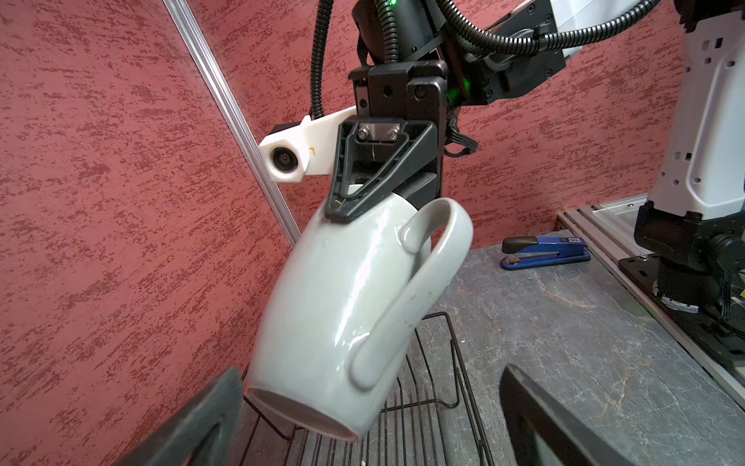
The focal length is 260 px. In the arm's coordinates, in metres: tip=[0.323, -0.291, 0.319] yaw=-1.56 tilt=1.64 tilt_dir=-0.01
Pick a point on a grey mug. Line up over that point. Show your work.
Grey mug: pixel (350, 307)
Going straight down, the gripper lands at: (370, 378)
Offset right in the picture ≈ -0.002 m
Offset up in the picture ≈ 0.018 m
Picture right, in the arm's axes = (cos(yaw), sin(yaw)) = (cos(-1.56), sin(-1.56)) = (0.011, -1.000)
Picture up, in the arm's axes = (-sin(yaw), cos(yaw)) = (1.000, 0.011)
Move = offset right × picture right + offset up × picture up = -0.002 × (0.011, -1.000) + 0.018 × (1.000, 0.011) = (0.018, 0.002) m
Target = tip + move = (0.323, -0.291) + (0.018, 0.002) = (0.341, -0.289) m
Length of the move = √(0.018² + 0.002²) = 0.018 m
Already lined up (within 0.02 m)? 0.018 < 0.02, so yes
